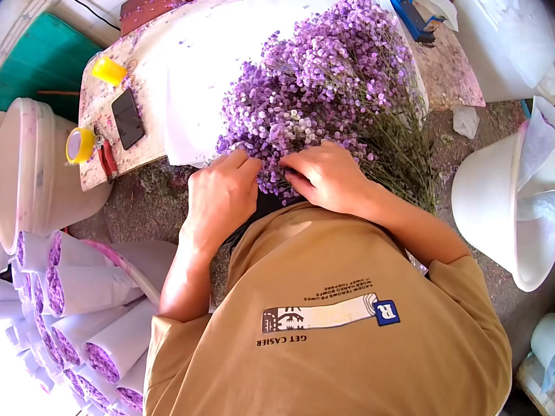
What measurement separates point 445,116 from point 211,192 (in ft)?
4.75

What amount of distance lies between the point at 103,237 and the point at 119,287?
1.08m

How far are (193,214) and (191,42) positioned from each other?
0.46 meters

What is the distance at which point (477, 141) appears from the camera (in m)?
1.03

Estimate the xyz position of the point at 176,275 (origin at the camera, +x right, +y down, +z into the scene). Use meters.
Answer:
(-0.147, 0.098, 0.299)

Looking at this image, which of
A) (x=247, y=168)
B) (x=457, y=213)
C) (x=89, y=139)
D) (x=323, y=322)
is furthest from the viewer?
(x=457, y=213)

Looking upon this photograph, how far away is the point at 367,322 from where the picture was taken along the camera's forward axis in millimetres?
182

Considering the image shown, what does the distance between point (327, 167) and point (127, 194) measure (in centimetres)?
132.9

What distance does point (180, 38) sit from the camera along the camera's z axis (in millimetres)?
429

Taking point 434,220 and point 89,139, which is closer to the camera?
point 434,220

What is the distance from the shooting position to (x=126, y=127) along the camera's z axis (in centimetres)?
126.4

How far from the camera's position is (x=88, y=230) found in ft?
4.13

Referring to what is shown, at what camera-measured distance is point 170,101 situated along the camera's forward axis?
0.44m

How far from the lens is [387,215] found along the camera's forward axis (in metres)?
0.29

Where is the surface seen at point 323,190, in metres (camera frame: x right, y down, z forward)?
(0.060, -0.023, 0.294)

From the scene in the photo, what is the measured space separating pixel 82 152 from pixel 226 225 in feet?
1.75

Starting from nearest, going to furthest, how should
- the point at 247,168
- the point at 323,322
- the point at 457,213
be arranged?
the point at 323,322 → the point at 247,168 → the point at 457,213

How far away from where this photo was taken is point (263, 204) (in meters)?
0.41

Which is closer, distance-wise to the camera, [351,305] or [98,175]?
[351,305]

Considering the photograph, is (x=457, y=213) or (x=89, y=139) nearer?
(x=89, y=139)

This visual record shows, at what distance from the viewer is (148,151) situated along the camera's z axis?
464 millimetres

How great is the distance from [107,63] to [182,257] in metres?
0.55

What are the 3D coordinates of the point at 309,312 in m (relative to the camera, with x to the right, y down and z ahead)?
(0.033, 0.106, 0.212)
